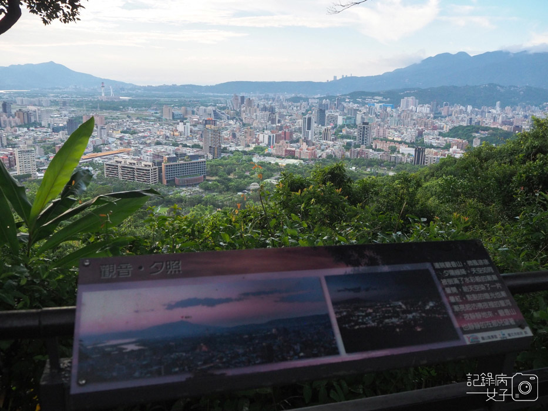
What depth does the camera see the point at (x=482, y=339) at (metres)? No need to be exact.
1.5m
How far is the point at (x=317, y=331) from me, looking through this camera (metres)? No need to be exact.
1.4m
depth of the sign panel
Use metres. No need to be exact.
1.4m
